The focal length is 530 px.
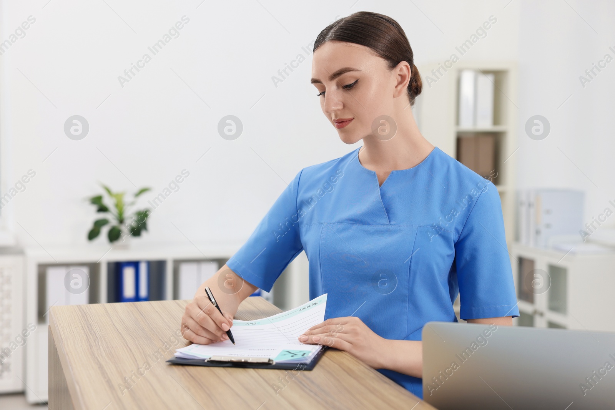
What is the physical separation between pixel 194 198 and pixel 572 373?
273 cm

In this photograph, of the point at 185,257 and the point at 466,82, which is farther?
the point at 466,82

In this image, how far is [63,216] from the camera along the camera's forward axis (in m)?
2.94

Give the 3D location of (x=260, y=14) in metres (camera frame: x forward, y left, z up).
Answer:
(3.23, 0.29, 1.15)

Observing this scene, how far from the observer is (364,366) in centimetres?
83

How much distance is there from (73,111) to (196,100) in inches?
26.4

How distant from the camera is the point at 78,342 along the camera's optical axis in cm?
92

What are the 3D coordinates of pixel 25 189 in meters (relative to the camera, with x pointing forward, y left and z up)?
(2.87, 1.51, 0.08)

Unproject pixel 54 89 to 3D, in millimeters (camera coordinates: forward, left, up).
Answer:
(2885, 1371, 626)

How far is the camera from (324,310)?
106 centimetres

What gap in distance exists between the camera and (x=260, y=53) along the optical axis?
324 centimetres

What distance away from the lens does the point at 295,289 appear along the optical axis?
116 inches

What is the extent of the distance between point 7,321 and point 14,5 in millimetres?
1633

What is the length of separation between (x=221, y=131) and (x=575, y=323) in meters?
2.26

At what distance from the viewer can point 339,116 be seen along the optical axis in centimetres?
112

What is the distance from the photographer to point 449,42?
359cm

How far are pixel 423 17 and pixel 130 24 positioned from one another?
1.86 m

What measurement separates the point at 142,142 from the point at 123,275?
79 centimetres

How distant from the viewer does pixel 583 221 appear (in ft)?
10.6
